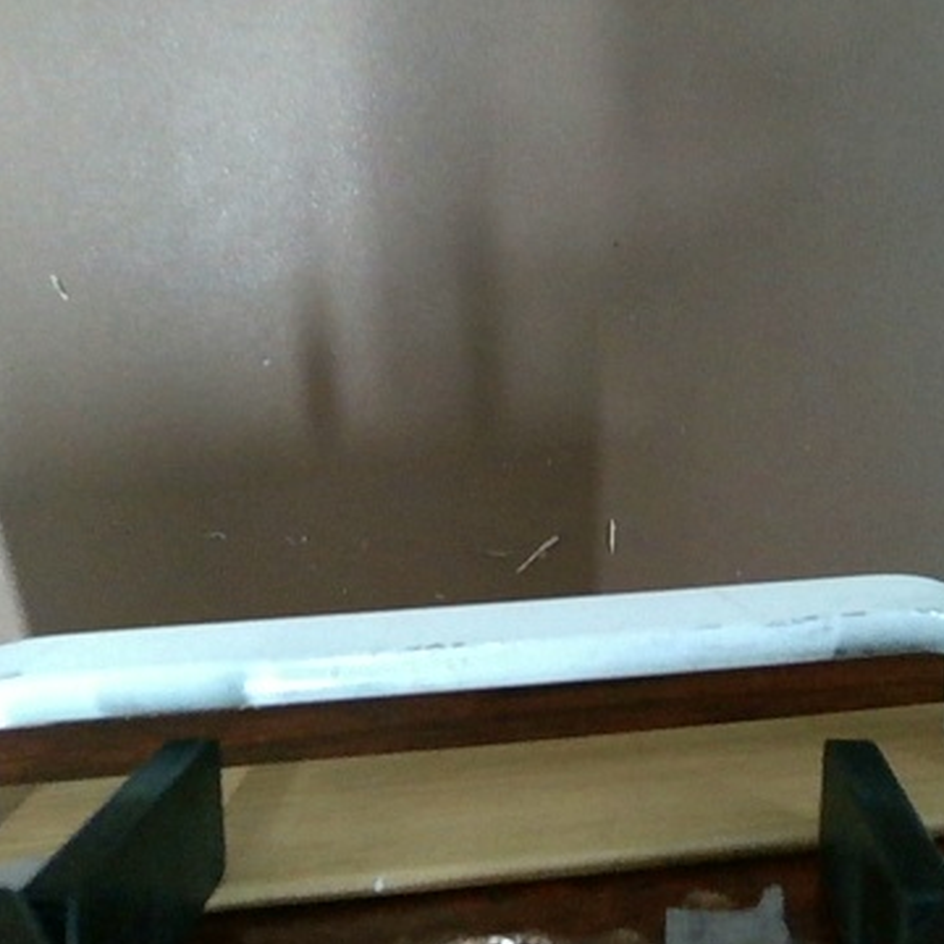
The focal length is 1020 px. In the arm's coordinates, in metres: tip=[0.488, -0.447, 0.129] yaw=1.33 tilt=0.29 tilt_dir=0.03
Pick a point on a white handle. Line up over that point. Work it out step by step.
White handle: pixel (43, 680)
Spot straight below the gripper: (514, 432)
Gap right in the image ≈ -0.068 m
Gap up in the image ≈ 0.028 m (measured parallel to the ground, though from here the point appears below the landing spot)
Image right, in the arm's axes = (cos(yaw), sin(yaw)) = (cos(1.33), sin(1.33)) = (0.238, 0.971)
Image up, in the arm's axes = (-sin(yaw), cos(yaw)) = (-0.971, 0.238)
Move = gap right × image right + gap up × image up = -0.068 × (0.238, 0.971) + 0.028 × (-0.971, 0.238) = (-0.043, -0.059) m
New position = tip + move = (0.488, -0.447) + (-0.043, -0.059) = (0.445, -0.506) m
Length of the move = √((-0.043)² + (-0.059)²) = 0.073 m
Lined up before the move (within 0.02 m)? 0.073 ≥ 0.02, so no
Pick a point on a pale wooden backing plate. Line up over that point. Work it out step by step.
Pale wooden backing plate: pixel (601, 803)
Spot straight below the gripper: (514, 432)
Gap right in the image ≈ 0.013 m
Gap up in the image ≈ -0.005 m
Image right, in the arm's axes = (cos(yaw), sin(yaw)) = (cos(1.33), sin(1.33)) = (0.238, 0.971)
Image up, in the arm's axes = (-sin(yaw), cos(yaw)) = (-0.971, 0.238)
Move = gap right × image right + gap up × image up = 0.013 × (0.238, 0.971) + (-0.005) × (-0.971, 0.238) = (0.008, 0.011) m
New position = tip + move = (0.488, -0.447) + (0.008, 0.011) = (0.496, -0.436) m
Length of the move = √(0.008² + 0.011²) = 0.014 m
Lined up before the move (within 0.02 m)? 0.014 < 0.02, so yes
